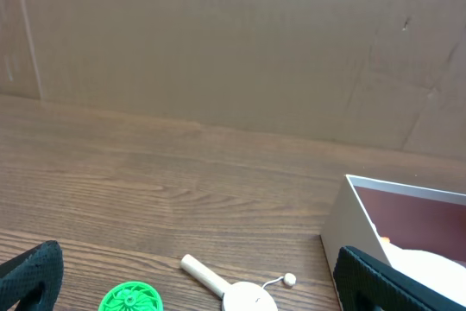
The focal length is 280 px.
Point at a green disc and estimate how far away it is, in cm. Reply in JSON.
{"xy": [134, 296], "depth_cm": 23.3}
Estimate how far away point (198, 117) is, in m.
0.616
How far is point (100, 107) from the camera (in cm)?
63.0
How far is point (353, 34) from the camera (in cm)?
50.4
